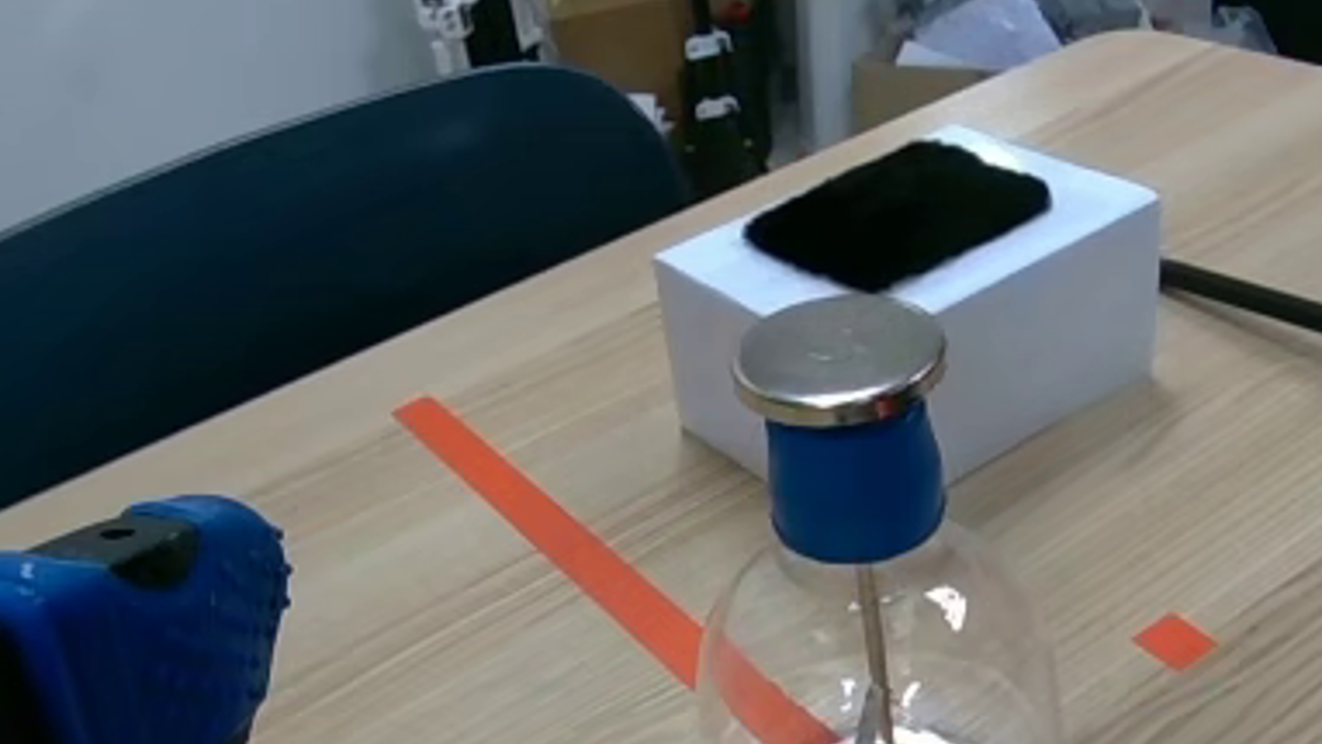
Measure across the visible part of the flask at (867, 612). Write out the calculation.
Real size ≈ 7.8 cm
Opposite edges: (704, 642), (1014, 587)
Size in pixels = √((1014 - 704)² + (642 - 587)²) = 315 px
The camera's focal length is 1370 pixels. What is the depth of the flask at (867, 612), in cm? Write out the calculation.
Distance from the camera = focal length · real size / size in pixels = 1370 · 7.8 / 315 = 33.9 cm
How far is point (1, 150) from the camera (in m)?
1.314
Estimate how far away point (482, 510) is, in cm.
53.6
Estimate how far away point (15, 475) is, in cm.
61.6
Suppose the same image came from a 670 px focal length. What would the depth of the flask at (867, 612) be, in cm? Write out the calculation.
Distance from the camera = focal length · real size / size in pixels = 670 · 7.8 / 315 = 16.6 cm
